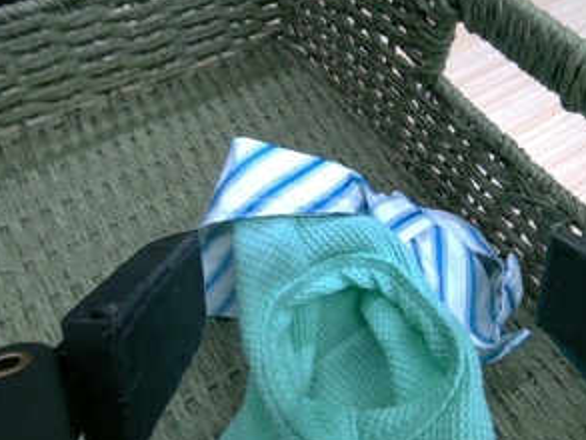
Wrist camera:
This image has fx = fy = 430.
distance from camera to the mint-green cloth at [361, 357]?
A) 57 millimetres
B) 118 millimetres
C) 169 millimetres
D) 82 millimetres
C

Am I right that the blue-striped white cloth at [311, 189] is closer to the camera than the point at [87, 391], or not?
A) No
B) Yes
A

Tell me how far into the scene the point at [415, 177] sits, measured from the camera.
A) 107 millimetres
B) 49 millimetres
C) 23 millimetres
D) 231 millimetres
D

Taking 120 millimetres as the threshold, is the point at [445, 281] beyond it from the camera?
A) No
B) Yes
B

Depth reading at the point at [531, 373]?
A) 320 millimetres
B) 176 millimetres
B

